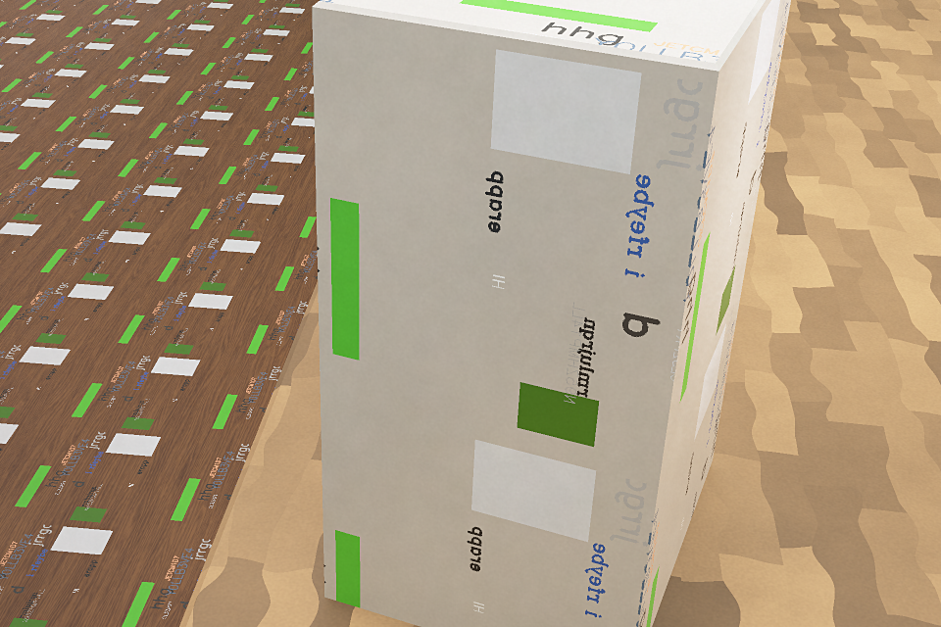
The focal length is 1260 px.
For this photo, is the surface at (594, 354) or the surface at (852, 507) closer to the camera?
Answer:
The surface at (594, 354) is closest.
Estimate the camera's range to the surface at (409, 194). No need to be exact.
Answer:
20 centimetres.
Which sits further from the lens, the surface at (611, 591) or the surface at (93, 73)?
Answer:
The surface at (93, 73), I'd say.
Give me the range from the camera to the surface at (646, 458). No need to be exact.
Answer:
Somewhere near 21 centimetres.
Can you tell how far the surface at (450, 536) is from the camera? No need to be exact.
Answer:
About 23 centimetres from the camera.
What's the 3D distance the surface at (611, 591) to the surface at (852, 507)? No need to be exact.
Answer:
~9 centimetres
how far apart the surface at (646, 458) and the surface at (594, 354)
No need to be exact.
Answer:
That's roughly 2 centimetres.
